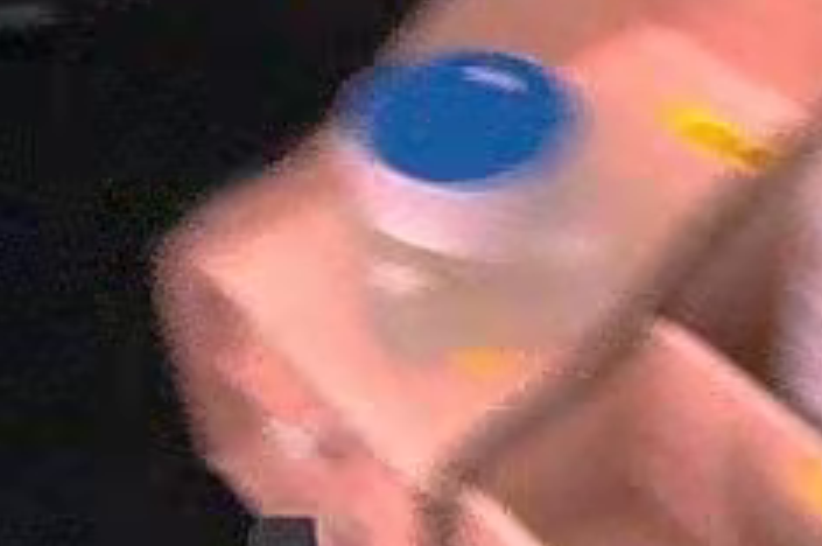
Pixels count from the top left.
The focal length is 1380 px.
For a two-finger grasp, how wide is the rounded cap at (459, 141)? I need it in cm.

5.2

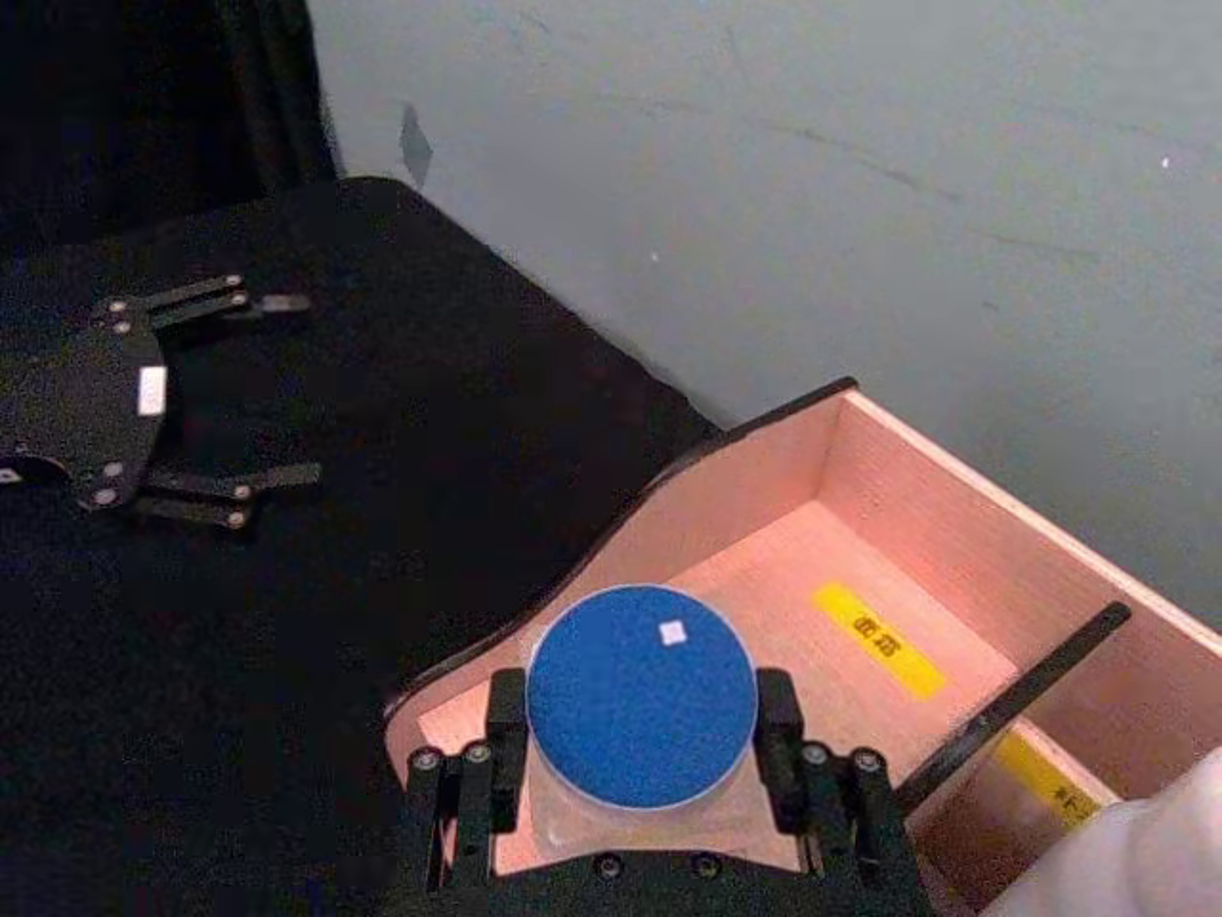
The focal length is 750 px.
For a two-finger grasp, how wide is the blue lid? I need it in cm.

4.5

